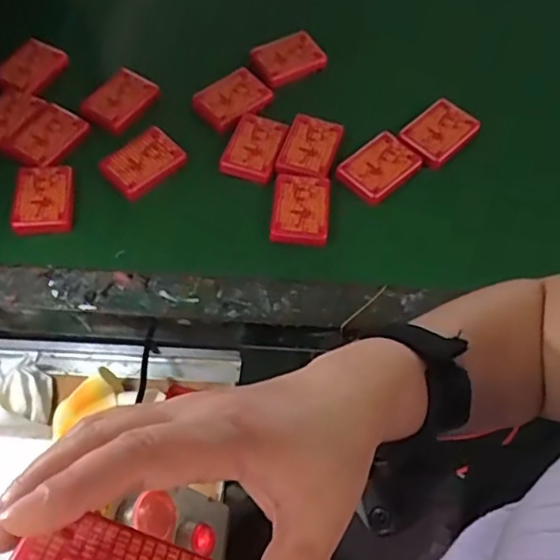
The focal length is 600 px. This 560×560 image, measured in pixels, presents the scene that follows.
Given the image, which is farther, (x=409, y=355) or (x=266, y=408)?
(x=409, y=355)

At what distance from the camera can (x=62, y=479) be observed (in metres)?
0.171

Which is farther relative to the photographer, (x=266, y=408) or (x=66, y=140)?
(x=66, y=140)

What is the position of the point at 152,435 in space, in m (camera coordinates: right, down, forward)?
(-0.041, 0.049, 0.188)

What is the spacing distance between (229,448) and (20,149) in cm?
56.4

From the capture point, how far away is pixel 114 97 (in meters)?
0.702

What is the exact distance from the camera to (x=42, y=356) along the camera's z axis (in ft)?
2.113

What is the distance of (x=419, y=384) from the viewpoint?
0.903 feet

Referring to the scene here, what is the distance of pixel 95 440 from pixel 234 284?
0.375 metres

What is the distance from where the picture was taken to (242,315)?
552 millimetres

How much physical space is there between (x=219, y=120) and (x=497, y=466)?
0.461 meters

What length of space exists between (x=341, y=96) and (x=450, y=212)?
0.205 metres

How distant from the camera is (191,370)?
635 millimetres

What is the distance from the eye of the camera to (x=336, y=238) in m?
0.811

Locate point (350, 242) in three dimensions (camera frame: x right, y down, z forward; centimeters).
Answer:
(9.4, -5.0, 81.4)

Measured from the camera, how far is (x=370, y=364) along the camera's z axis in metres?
0.275

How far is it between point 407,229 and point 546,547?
59.7 centimetres

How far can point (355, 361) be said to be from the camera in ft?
0.900

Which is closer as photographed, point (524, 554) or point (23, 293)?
point (524, 554)

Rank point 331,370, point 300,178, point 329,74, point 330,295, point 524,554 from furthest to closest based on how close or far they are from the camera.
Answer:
point 329,74 > point 300,178 > point 330,295 > point 331,370 > point 524,554

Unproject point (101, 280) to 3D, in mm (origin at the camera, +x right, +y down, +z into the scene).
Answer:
(-169, 1, 577)

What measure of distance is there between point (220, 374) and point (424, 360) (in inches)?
15.11

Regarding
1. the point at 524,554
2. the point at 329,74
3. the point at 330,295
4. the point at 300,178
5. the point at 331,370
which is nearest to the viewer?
the point at 524,554
